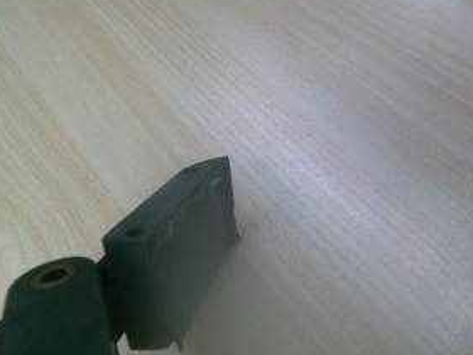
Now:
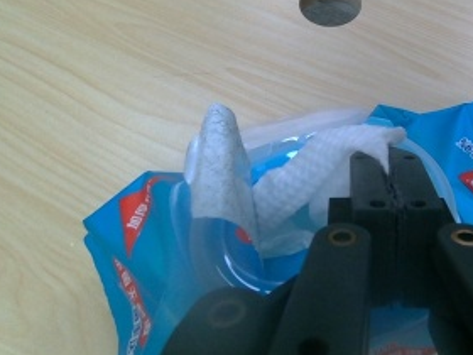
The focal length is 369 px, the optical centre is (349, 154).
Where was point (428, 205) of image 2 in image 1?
on the gripper
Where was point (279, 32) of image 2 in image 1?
out of view
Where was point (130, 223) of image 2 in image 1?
out of view
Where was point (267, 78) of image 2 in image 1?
out of view
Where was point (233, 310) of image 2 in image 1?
on the gripper
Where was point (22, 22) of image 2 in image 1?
out of view
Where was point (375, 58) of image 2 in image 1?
out of view
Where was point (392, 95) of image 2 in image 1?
out of view
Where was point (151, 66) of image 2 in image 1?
out of view
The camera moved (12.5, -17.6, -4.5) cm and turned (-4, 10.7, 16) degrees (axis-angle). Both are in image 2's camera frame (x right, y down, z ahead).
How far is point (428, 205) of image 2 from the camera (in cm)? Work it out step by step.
In image 1: it moves with the camera, so can't triangulate
Depth by eye ≈ 8.1 cm
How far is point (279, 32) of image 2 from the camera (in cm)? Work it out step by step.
In image 1: out of view, so can't triangulate
Depth by eye ≈ 28.0 cm
